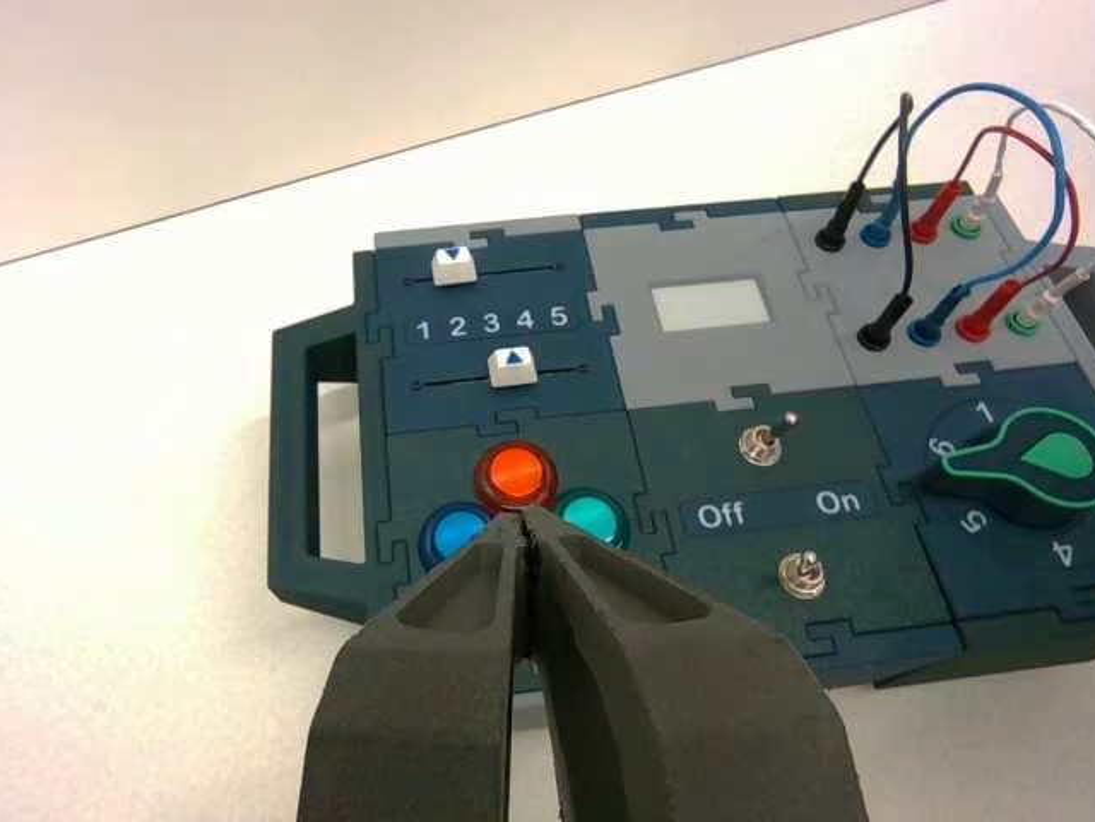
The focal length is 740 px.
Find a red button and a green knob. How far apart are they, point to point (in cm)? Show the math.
Red button: at (515, 476), depth ≈ 28.3 cm
Green knob: at (1030, 466), depth ≈ 26.9 cm
Gap across the image ≈ 18.8 cm
Depth gap = 28.3 - 26.9 = 1.4 cm
Total distance = √(gap across the image² + depth gap²) = √(18.8² + 1.4²) = 18.9 cm
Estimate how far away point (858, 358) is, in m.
0.32
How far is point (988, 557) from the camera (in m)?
0.27
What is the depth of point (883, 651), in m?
0.26
